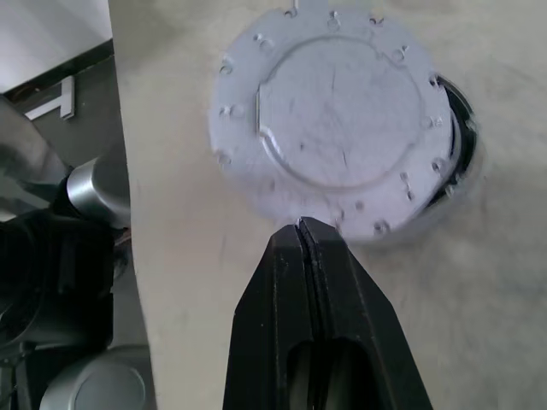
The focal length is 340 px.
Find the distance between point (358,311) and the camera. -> Around 6.1cm.
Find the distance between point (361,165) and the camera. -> Around 10.7cm.
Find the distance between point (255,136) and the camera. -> Around 10.9cm.
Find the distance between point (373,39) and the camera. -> Around 11.2cm.
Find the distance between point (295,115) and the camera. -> Around 10.9cm.
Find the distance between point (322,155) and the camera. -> Around 10.7cm.
